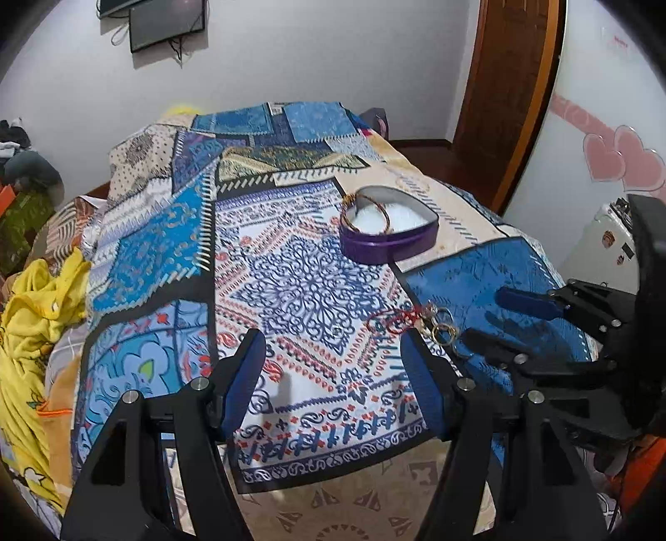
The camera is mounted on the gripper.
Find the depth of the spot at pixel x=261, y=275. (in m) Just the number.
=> 0.239
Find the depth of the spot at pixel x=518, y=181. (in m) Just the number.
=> 0.967
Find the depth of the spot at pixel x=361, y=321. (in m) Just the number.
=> 0.206
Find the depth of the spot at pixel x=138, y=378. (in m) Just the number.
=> 0.136
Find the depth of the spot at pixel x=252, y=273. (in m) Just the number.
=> 0.242
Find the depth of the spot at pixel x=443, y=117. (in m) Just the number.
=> 1.785
